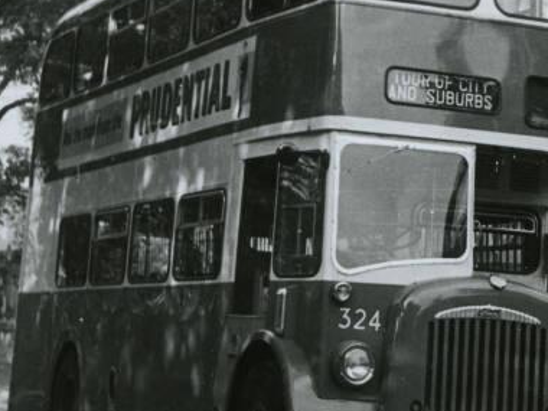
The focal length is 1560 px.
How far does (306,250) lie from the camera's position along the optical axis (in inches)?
421

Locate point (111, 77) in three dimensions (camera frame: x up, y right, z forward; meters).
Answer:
(1.26, -1.59, 15.47)

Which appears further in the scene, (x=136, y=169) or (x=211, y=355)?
(x=136, y=169)

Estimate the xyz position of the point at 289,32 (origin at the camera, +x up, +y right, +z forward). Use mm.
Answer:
(1251, 110, 11269)

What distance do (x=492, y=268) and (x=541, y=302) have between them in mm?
920

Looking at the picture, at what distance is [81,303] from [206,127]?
12.8 ft

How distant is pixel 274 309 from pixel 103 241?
476 cm

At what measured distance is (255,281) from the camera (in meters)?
11.7

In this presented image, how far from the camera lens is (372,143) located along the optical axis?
1056cm

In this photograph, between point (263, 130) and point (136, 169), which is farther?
point (136, 169)

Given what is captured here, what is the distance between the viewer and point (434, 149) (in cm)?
1067

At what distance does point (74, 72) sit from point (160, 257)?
3735 mm

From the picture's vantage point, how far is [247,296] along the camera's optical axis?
11.8 m

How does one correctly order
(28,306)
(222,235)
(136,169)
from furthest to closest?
(28,306) > (136,169) > (222,235)

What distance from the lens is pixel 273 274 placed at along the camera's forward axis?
1108 centimetres

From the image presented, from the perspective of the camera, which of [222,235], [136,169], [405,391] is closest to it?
[405,391]

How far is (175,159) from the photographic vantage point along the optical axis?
44.1ft

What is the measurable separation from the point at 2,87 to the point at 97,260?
3448 centimetres

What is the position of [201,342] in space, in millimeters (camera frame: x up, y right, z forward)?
(-1090, -577, 12451)

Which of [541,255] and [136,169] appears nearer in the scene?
[541,255]

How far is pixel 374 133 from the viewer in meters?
10.5

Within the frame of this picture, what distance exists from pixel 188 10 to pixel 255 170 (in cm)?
242

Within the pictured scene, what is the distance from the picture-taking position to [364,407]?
10182mm
